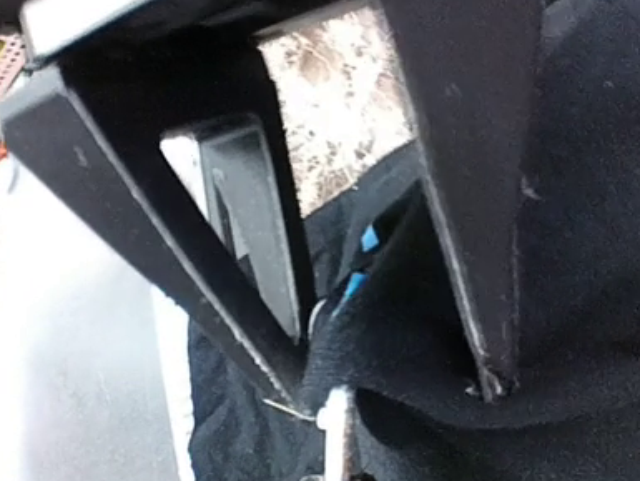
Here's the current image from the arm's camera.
camera range to the spot at pixel (x=275, y=22): 10.7 cm.
nearer item, the spot at pixel (x=95, y=167) vs the spot at pixel (x=343, y=74): The spot at pixel (x=95, y=167).
sensor-to-spot at pixel (x=396, y=385) distance: 8.2 cm.
